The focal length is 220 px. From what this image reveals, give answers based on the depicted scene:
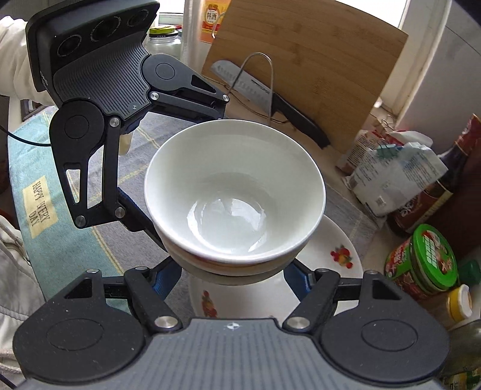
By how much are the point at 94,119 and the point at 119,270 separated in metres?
0.167

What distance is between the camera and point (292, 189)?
14.4cm

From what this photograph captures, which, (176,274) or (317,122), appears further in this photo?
(317,122)

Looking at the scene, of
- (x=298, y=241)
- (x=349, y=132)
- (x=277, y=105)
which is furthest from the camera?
(x=277, y=105)

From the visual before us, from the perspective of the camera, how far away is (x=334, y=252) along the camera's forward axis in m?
0.234

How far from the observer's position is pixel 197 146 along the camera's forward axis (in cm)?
14.3

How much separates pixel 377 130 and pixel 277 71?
0.205m

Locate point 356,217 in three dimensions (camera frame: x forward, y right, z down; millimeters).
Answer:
(312, 192, 18)

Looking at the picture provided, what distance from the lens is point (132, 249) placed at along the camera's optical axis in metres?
0.237

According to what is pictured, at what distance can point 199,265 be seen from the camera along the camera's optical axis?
0.099 metres

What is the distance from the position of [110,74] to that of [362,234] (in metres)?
0.358

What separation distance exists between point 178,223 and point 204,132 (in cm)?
6.2

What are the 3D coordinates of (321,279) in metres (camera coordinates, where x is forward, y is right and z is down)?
(0.085, 0.037, 0.031)

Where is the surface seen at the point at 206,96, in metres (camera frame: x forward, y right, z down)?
(0.177, -0.023, -0.095)

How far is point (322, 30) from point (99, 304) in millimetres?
434

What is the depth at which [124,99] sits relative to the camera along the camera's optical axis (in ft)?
0.435

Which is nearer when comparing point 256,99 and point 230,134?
point 230,134

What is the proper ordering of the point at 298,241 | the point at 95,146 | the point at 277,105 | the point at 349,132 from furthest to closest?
1. the point at 277,105
2. the point at 349,132
3. the point at 95,146
4. the point at 298,241

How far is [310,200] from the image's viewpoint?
12.7 cm

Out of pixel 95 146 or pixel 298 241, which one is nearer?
pixel 298 241

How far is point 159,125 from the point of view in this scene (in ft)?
1.253

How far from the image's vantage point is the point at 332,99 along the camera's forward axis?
1.009 ft

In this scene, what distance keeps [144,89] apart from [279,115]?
11.07 inches
